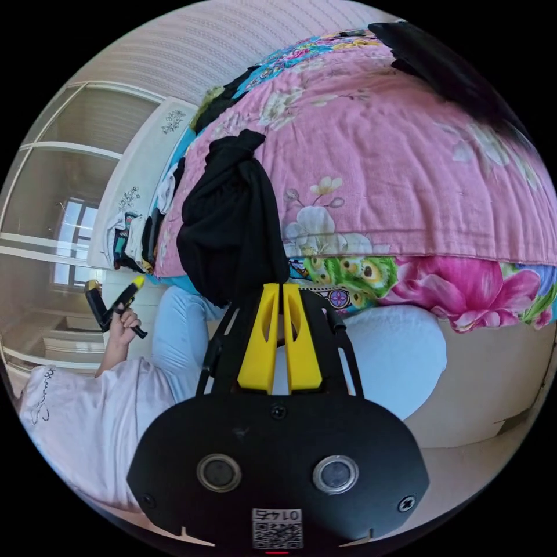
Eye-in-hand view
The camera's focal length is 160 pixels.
Query: The spot at <185, 305> and the spot at <161, 247>: which is further from the camera?
Result: the spot at <161, 247>
Query: How far is the spot at <299, 161> from me, looking through this camera?
Result: 9.5 in
Query: Give me the depth of the spot at <366, 289>.
Result: 8.4 in
Query: Along the viewing direction, how far away is the spot at <394, 277>?
Result: 7.1 in
Query: Work out how far the spot at <366, 289> is from the spot at <161, 247>.
Result: 37.4 in
Query: Quick one: depth of the spot at <347, 172>?
Result: 7.5 in
